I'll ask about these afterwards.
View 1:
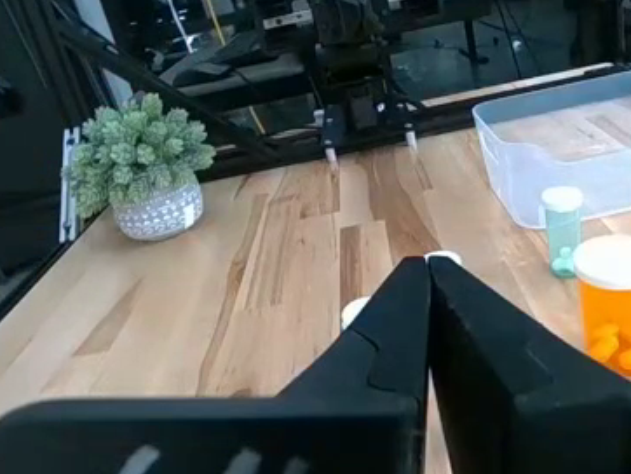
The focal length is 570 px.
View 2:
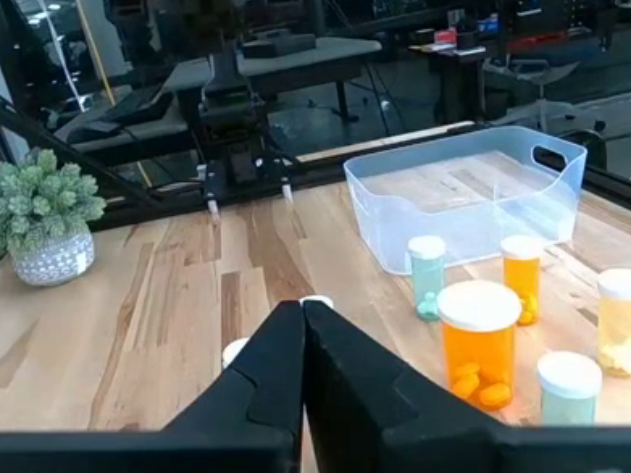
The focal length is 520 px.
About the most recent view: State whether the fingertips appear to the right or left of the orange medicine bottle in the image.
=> left
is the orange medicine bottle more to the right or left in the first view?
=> right
